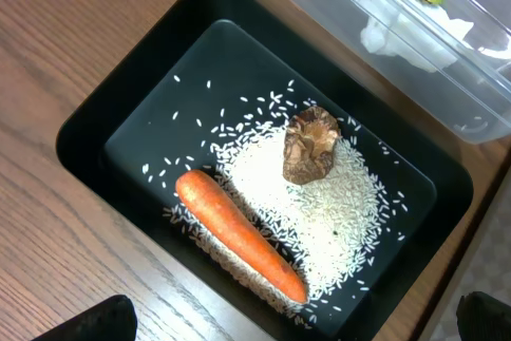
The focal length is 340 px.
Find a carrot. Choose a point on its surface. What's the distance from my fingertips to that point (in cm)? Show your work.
Where the fingertips would meet: pixel (294, 312), depth ≈ 9.5 cm
Carrot: pixel (203, 195), depth ≈ 25.2 cm
Forward = object depth - fingertip depth = 25.2 - 9.5 = 15.7 cm
Right of the fingertips ≈ -6.9 cm
Down from the fingertips ≈ -3.0 cm
Distance = √(forward² + right² + down²) = √(15.7² + (-6.9)² + (-3.0)²) = 17.4 cm
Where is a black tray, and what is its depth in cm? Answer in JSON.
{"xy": [216, 41], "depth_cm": 29.6}
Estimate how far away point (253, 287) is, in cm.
27.9
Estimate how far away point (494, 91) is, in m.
0.219
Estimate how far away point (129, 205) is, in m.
0.273
